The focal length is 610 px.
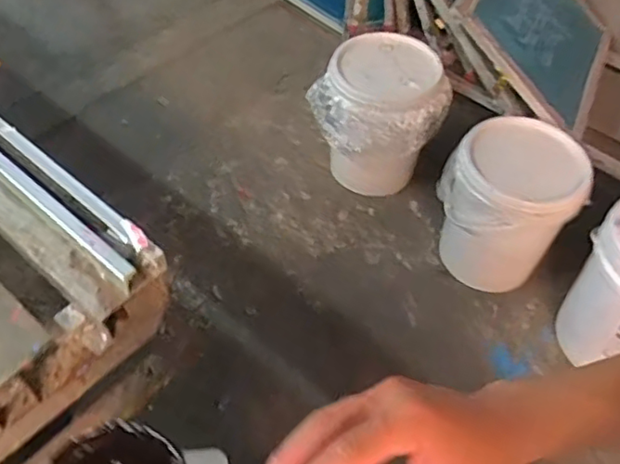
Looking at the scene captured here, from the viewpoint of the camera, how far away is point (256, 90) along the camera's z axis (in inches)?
86.14

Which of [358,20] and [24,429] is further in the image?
[358,20]

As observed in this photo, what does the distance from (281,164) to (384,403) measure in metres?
1.628

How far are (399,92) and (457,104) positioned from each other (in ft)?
1.216

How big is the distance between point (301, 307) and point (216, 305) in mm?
228

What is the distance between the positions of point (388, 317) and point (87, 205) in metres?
1.153

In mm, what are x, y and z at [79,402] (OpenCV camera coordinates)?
(-247, 183, 651)

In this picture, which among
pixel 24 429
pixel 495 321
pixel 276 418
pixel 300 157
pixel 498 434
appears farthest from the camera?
pixel 300 157

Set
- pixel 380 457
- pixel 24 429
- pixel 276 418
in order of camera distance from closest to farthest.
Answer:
pixel 380 457, pixel 24 429, pixel 276 418

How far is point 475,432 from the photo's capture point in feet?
1.116

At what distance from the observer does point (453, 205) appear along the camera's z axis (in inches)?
59.11

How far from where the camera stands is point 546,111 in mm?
1547

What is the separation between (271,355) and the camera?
1.572 m

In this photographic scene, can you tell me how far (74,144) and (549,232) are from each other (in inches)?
53.37

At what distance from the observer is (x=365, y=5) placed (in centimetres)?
176.2

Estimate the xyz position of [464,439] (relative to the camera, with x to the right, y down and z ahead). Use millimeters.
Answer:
(85, 115, 336)

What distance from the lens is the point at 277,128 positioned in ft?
6.793

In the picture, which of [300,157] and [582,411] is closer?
[582,411]

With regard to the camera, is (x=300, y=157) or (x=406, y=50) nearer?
(x=406, y=50)

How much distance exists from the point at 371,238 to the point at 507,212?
466 mm

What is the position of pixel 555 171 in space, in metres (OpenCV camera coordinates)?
(0.593, -0.147, 1.467)

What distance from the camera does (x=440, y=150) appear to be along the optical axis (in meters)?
2.071

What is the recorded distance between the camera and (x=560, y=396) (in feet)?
1.207
